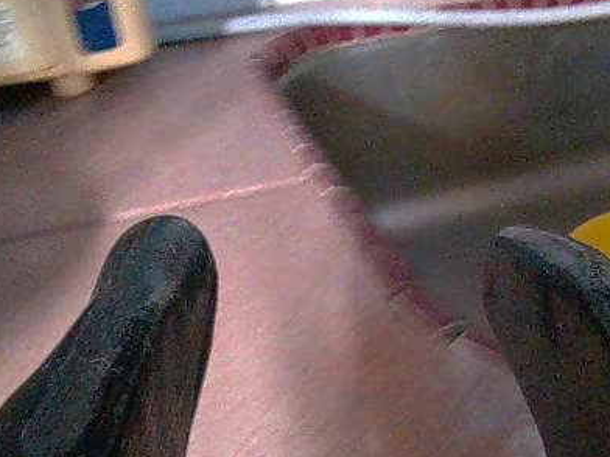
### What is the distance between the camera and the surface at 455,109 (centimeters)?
43.6

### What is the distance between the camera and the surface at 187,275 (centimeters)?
8.8

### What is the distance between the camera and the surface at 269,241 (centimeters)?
20.2

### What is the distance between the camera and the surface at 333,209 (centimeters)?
21.8

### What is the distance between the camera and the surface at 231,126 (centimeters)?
28.1

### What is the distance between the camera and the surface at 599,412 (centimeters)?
7.1

